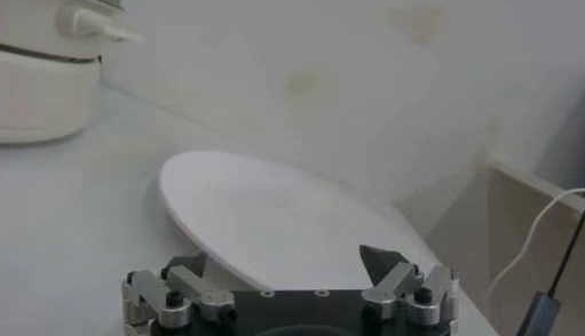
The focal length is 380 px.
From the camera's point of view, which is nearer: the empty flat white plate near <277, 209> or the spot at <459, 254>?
the empty flat white plate near <277, 209>
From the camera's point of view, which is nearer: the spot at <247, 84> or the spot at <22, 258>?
the spot at <22, 258>
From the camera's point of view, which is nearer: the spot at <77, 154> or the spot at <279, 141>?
the spot at <77, 154>
